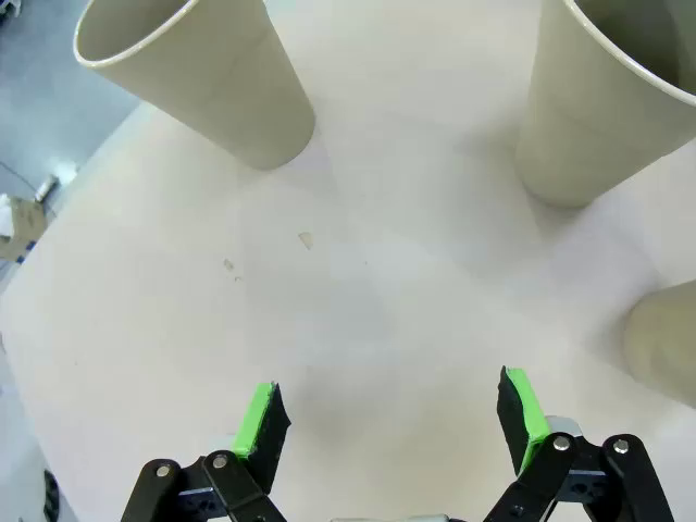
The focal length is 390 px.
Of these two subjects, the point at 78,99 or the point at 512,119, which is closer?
the point at 512,119

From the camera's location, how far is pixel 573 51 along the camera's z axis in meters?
0.096

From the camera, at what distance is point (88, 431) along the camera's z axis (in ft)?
0.922

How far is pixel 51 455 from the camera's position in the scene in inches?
11.41

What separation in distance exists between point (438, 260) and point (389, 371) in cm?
7.5

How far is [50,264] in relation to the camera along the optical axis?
0.315 meters

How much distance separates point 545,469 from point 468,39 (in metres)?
0.289

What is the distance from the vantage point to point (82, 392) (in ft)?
0.942

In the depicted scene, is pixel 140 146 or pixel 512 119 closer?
pixel 512 119

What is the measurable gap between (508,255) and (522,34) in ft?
0.585

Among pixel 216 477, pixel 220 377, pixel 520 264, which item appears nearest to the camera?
pixel 216 477

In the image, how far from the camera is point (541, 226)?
228 millimetres

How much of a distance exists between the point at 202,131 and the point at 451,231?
0.531 ft

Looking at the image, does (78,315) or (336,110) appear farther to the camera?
(78,315)

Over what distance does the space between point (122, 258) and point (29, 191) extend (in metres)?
2.069

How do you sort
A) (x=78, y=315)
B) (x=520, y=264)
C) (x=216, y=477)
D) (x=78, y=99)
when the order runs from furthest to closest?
(x=78, y=99) > (x=78, y=315) > (x=520, y=264) > (x=216, y=477)

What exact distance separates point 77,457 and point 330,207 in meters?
0.333

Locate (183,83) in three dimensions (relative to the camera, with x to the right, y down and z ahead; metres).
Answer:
(-0.072, -0.081, 0.149)

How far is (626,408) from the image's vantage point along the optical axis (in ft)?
0.653

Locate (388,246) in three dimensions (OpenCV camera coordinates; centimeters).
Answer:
(2.5, -1.4, 24.7)

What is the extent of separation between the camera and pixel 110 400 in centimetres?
27.8

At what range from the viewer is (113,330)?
286 millimetres

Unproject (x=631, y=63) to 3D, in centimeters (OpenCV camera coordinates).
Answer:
(7.8, -5.7, 7.7)
